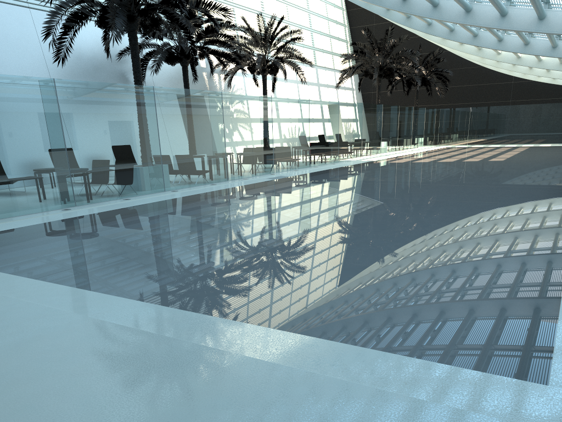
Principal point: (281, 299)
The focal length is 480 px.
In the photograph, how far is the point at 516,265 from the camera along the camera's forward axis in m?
5.39

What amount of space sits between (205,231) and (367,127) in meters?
19.3

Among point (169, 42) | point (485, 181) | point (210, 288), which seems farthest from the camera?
point (169, 42)

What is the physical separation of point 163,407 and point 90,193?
9661 millimetres

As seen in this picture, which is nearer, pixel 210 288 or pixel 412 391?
pixel 412 391

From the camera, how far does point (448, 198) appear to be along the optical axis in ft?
34.7

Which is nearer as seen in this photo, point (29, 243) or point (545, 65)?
point (29, 243)

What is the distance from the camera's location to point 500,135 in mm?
34491

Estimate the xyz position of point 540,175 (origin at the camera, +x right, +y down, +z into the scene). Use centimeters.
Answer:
(783, -375, 1442)

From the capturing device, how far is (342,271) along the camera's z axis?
5.41 metres

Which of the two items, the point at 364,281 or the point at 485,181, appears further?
the point at 485,181

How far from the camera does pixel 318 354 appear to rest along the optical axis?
3.38 m

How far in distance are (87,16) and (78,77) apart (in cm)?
552

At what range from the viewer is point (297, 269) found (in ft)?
18.1

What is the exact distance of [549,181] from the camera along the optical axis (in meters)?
12.9

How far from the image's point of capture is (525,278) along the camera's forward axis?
492 cm

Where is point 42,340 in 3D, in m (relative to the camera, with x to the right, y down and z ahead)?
(-1.85, 0.31, 3.71)

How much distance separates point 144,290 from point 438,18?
1333 cm

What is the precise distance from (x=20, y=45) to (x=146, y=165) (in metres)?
8.02

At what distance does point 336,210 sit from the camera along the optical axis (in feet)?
30.9

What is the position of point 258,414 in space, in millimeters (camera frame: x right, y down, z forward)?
(-126, 629, 2644)

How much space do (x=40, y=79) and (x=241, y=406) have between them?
9812 millimetres

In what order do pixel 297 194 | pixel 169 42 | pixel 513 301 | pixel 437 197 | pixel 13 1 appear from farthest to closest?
pixel 169 42
pixel 13 1
pixel 297 194
pixel 437 197
pixel 513 301
